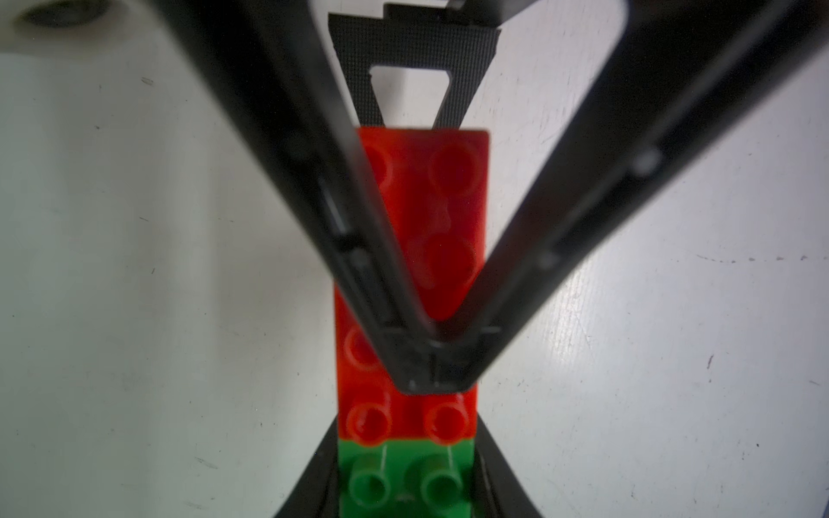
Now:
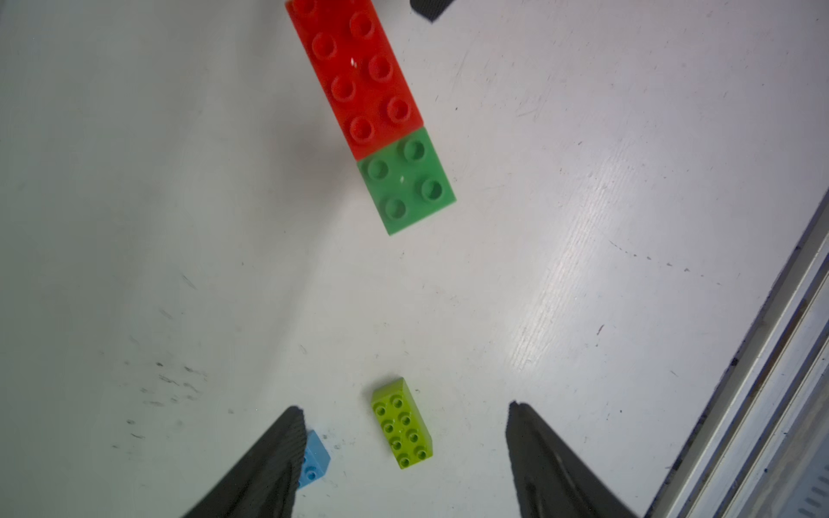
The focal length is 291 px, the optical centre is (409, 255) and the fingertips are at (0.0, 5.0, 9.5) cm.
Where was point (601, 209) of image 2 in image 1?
[676, 222]
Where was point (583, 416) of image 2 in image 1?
[712, 464]
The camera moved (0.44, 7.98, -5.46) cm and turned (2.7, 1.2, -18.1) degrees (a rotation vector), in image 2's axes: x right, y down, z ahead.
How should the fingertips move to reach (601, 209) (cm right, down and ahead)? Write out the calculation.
In image 1: (676, 222)
Lens distortion: small
Without the rotation = (676, 222) rotated by (-2.7, -1.2, 18.1) degrees = (661, 318)
Shift in y = 318 - 209 = 109 px
Pixels from centre = 318 - 255 = 63 px
Depth = (focal length × move down - pixels from centre × move ahead) / shift = (291 × 7.98 - 63 × (-5.46)) / 109 = (2322.18 - (-343.98)) / 109 = 2666.16 / 109 = 24.5 cm
Right of the camera ≈ 16.2 cm
Down from the camera ≈ -3.6 cm
From the fingertips = (right, down, depth) - fingertips = (16.2, -3.6, 24.5) - (0.0, 5.0, 9.5) = (16.2, -8.6, 15.0) cm
Would the fingertips close on that exact spot? no
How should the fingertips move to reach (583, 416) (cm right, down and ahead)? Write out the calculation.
In image 1: (712, 464)
Lens distortion: small
Without the rotation = (712, 464) rotated by (-2.7, -1.2, 18.1) degrees = (629, 567)
Shift in y = 567 - 416 = 151 px
Pixels from centre = 567 - 255 = 312 px
Depth = (focal length × move down - pixels from centre × move ahead) / shift = (291 × 7.98 - 312 × (-5.46)) / 151 = (2322.18 - (-1703.52)) / 151 = 4025.7 / 151 = 26.7 cm
Right of the camera ≈ 16.0 cm
Down from the camera ≈ 13.9 cm
From the fingertips = (right, down, depth) - fingertips = (16.0, 13.9, 26.7) - (0.0, 5.0, 9.5) = (16.0, 8.9, 17.2) cm
Would the fingertips close on that exact spot? no
